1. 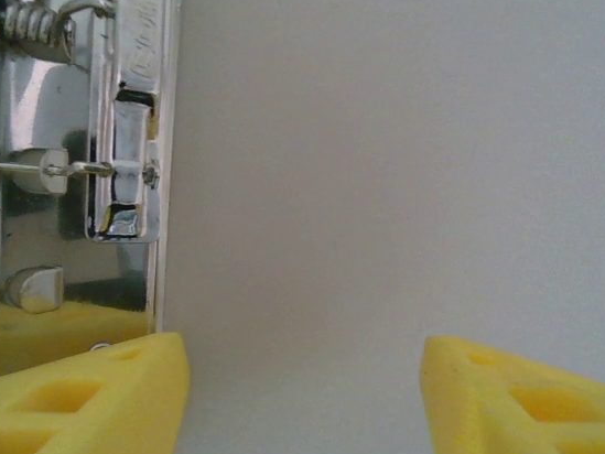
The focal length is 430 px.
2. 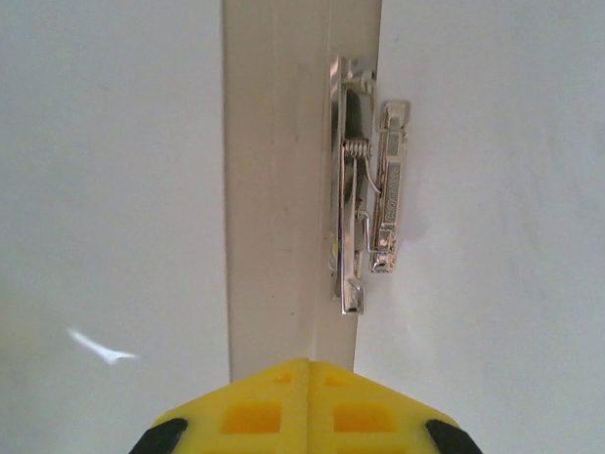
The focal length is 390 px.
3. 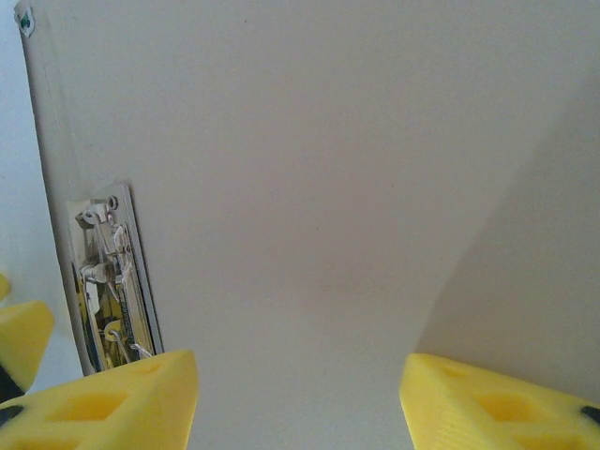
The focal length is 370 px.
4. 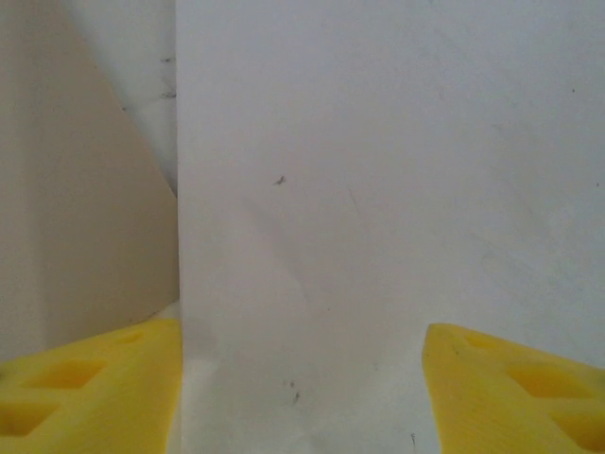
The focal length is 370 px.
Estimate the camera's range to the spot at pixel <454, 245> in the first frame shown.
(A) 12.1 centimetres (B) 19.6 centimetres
A
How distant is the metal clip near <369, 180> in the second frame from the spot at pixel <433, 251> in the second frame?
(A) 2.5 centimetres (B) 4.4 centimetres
B
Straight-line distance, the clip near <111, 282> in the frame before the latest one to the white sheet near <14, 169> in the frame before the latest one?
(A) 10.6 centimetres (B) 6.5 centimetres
A
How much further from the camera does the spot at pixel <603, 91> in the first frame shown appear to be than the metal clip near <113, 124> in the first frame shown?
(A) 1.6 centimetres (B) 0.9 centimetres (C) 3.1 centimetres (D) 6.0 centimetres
D
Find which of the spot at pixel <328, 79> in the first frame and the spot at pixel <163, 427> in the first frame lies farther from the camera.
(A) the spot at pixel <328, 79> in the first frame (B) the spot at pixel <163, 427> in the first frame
A
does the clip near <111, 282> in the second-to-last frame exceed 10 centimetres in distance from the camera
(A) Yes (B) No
A
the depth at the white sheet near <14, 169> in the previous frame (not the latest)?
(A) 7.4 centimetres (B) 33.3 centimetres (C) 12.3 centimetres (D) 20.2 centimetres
D
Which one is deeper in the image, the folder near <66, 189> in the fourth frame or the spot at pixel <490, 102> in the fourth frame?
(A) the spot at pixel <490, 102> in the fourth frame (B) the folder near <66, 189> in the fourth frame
A
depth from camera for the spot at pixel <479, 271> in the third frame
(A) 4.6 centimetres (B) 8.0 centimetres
B
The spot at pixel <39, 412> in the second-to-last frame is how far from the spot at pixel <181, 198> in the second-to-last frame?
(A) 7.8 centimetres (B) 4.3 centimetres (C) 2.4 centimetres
A
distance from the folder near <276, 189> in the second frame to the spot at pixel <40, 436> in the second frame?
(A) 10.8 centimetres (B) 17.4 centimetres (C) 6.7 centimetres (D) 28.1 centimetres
B
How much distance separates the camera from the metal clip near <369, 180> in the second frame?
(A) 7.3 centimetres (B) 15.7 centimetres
B
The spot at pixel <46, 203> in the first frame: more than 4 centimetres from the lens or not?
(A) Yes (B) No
A
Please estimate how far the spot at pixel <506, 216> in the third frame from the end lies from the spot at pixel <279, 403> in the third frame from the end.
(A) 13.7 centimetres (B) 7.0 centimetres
A
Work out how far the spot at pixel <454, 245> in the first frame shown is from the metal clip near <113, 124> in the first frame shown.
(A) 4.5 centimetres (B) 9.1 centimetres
B
